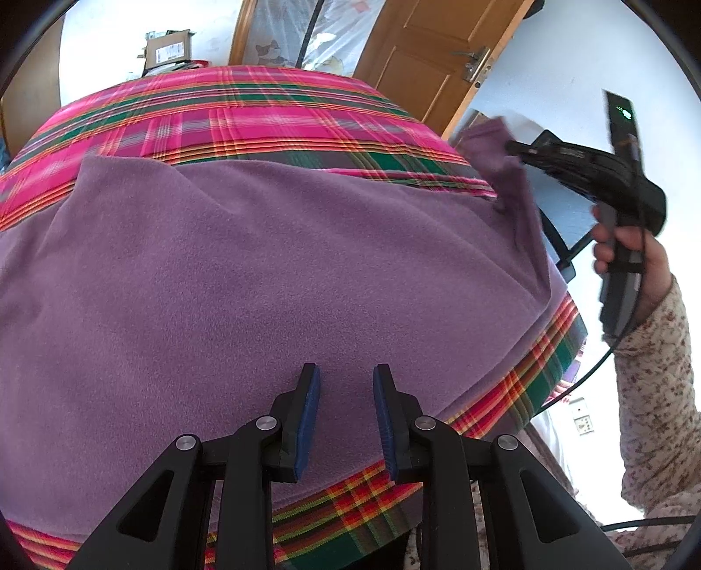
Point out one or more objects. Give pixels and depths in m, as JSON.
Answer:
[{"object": "purple garment", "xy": [245, 280], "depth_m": 0.123}]

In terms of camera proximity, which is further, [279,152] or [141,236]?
[279,152]

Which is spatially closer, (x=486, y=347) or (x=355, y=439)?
(x=355, y=439)

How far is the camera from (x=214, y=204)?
0.131 m

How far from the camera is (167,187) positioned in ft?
0.395

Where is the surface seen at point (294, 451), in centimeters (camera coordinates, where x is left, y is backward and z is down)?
(1.6, -6.8, 4.3)

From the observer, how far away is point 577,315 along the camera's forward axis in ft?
0.825

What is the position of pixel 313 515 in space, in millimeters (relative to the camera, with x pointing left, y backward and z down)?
(15, -84, 88)

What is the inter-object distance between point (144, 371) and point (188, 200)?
95mm

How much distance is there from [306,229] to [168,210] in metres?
0.082

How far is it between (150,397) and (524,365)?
230 mm

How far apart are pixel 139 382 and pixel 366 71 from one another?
1.970 m

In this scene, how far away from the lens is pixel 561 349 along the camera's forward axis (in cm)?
19.8

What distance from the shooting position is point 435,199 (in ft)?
0.717

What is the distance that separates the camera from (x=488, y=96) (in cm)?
92.7

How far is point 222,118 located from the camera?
0.216 meters

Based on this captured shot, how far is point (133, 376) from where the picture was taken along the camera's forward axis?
0.084 meters

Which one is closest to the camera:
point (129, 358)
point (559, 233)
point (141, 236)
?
point (129, 358)
